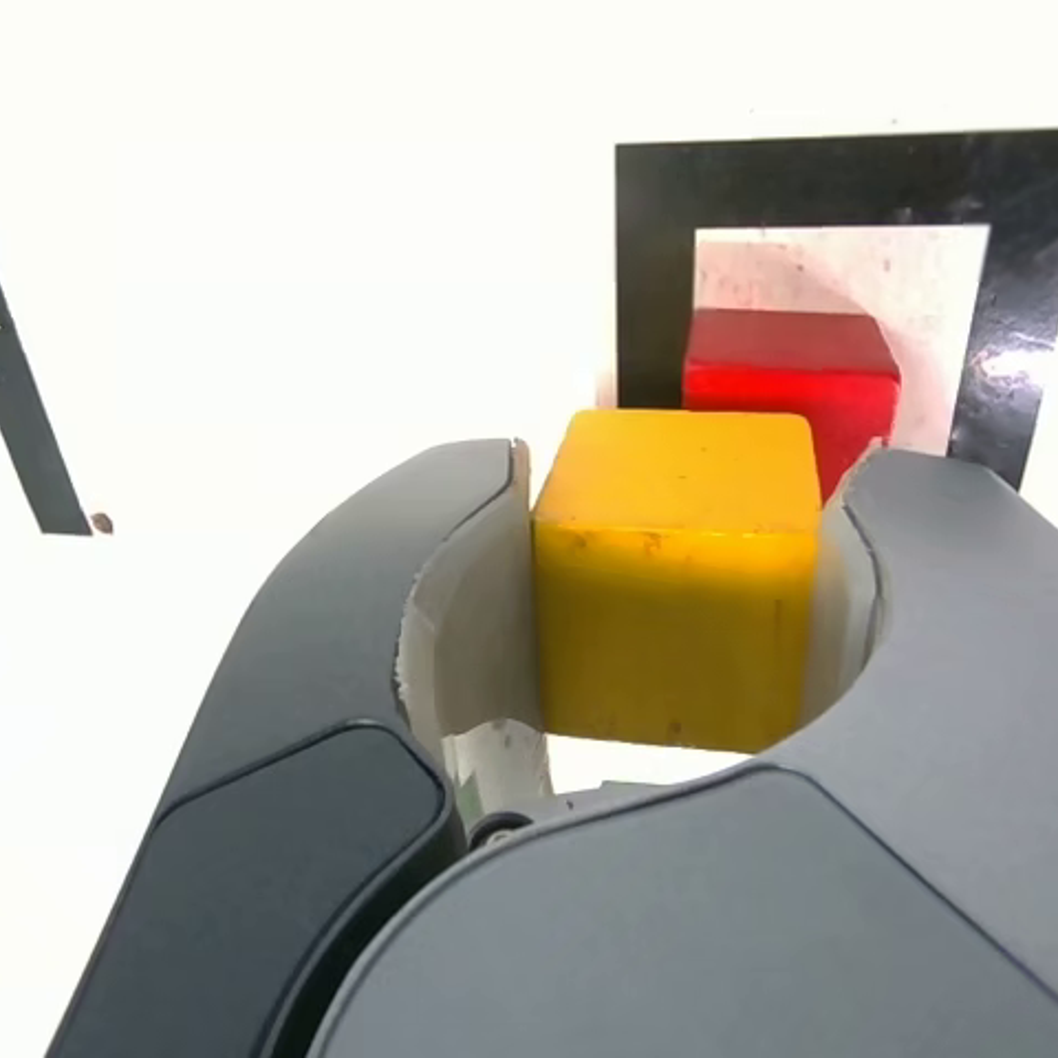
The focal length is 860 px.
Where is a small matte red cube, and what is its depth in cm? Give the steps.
Location: (816, 364)
Edges: (684, 400), (896, 409)
Apparent size = sqrt((896 - 684)^2 + (409 - 400)^2) = 212 px
True size ≈ 3.8 cm
Distance = focal length * true size / apparent size = 860 * 3.8 / 212 = 15.4 cm
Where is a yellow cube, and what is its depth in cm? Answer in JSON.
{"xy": [695, 618], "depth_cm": 11.6}
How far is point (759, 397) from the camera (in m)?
0.162
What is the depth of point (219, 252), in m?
0.219
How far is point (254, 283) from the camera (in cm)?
22.1
